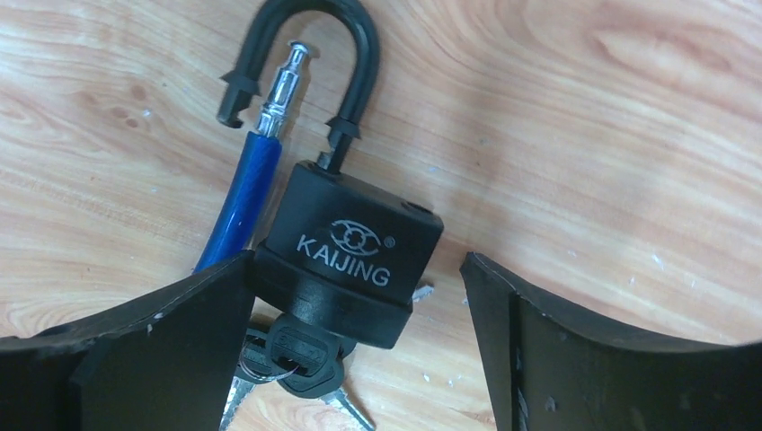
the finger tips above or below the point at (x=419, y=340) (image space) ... above
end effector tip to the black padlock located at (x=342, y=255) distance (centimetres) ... 2
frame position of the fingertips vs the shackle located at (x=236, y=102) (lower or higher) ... lower
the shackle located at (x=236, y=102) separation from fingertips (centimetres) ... 7
